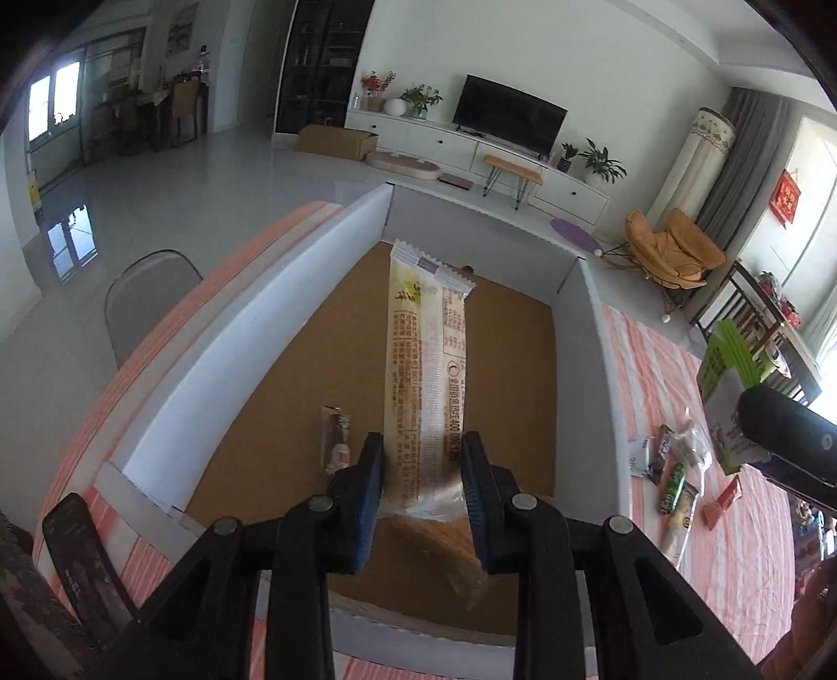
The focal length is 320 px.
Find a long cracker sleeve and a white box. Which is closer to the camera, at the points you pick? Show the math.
Long cracker sleeve: at (427, 377), depth ≈ 11.2 cm
White box: at (251, 335), depth ≈ 22.6 cm
Compare the depths: 11.2 < 22.6
Closer: long cracker sleeve
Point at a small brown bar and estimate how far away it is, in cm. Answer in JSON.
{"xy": [335, 440], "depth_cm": 24.9}
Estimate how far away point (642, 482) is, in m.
0.300
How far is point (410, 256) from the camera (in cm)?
12.1
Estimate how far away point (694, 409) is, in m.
0.419
